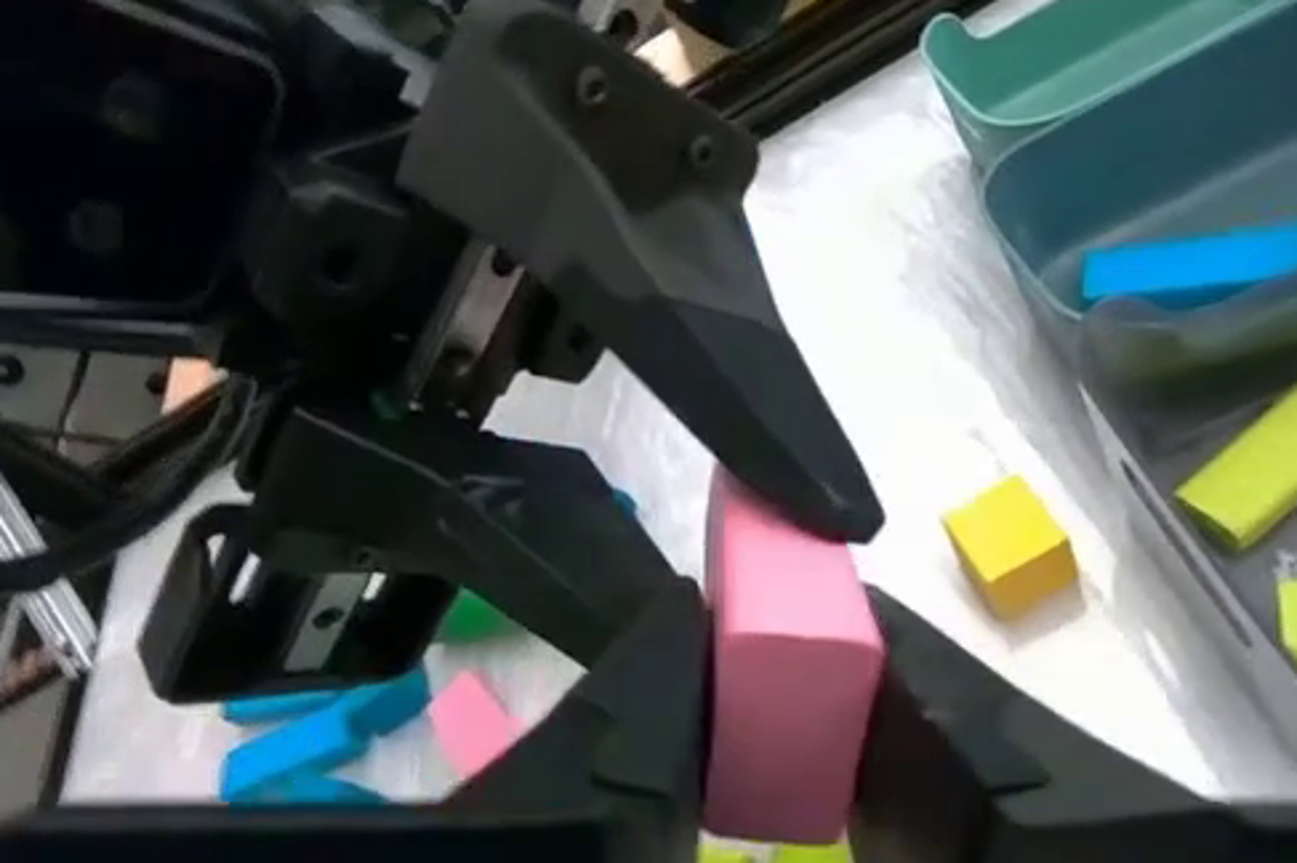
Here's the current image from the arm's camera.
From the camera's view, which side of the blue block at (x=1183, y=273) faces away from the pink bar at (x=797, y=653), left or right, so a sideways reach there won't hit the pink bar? right
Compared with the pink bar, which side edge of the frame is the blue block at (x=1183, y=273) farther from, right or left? left
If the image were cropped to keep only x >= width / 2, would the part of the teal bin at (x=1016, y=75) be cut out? no
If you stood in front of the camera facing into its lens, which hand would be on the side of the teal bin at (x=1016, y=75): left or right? left
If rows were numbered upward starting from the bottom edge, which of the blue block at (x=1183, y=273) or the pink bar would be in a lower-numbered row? the pink bar
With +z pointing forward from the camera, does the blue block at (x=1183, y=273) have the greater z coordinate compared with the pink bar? yes
